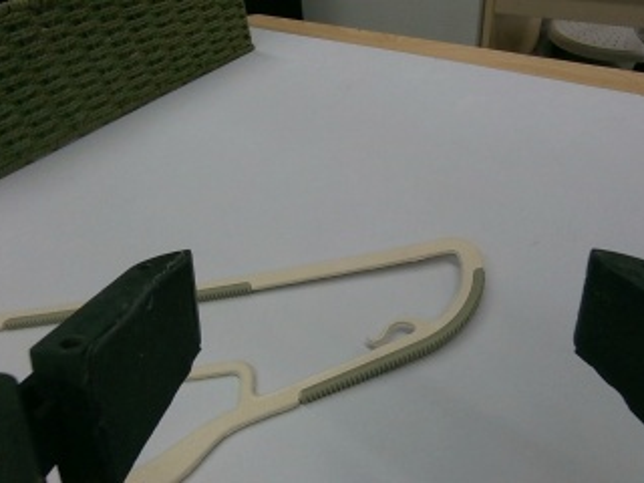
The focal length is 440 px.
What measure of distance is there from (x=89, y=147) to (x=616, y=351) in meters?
0.450

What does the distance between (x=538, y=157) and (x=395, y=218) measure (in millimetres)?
124

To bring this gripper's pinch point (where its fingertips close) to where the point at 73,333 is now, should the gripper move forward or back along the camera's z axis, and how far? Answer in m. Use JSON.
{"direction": "back", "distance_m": 0.044}

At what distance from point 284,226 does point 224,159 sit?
11.1 cm

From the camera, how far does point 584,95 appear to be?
0.369 m

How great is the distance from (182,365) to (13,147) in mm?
403

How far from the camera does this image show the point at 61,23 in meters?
0.389

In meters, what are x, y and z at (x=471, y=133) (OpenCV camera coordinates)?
(0.123, -0.088, 0.352)

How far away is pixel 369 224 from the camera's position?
0.290 meters

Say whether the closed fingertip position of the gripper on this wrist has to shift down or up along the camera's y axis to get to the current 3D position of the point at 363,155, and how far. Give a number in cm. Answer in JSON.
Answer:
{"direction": "up", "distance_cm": 7.5}

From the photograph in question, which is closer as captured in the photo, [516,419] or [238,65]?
[516,419]

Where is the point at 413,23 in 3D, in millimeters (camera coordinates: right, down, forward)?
(325, -773, 1525)

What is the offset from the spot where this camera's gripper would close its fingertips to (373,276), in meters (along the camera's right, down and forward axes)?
(0.015, 0.014, 0.145)

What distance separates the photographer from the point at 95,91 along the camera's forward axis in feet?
1.407

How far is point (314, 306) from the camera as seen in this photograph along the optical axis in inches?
9.74

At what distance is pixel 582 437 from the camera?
17.5 centimetres

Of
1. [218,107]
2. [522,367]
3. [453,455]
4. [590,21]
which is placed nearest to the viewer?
[453,455]

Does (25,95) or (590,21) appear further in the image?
(590,21)

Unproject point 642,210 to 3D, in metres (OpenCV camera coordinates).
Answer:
(0.202, -0.020, 0.263)

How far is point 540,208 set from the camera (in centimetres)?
27.7

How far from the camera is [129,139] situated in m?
0.423

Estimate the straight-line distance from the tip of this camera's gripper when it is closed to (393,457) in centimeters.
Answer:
11.1

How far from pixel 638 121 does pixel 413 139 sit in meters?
0.178

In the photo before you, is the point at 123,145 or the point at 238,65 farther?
the point at 238,65

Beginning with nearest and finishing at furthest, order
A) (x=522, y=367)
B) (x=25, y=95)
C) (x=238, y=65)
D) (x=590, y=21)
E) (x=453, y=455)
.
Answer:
(x=453, y=455)
(x=522, y=367)
(x=25, y=95)
(x=238, y=65)
(x=590, y=21)

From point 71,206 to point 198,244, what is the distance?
12.9 centimetres

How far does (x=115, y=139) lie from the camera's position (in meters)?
0.426
